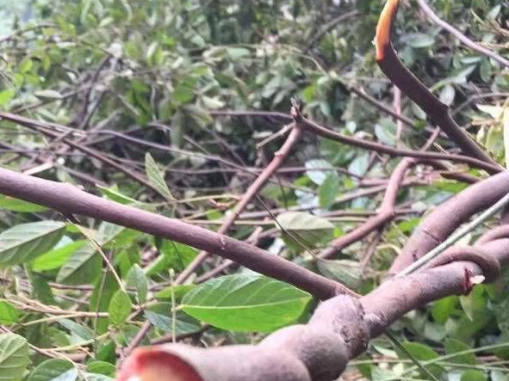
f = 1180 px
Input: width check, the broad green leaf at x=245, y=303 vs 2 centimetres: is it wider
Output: yes
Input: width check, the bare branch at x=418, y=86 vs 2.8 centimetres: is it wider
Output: no
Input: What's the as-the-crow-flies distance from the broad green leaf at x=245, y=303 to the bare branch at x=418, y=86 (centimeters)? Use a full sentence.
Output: Between the broad green leaf at x=245, y=303 and the bare branch at x=418, y=86, the distance is 20.6 centimetres.
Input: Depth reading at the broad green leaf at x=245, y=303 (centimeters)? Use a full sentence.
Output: The broad green leaf at x=245, y=303 is at a depth of 70.3 centimetres.
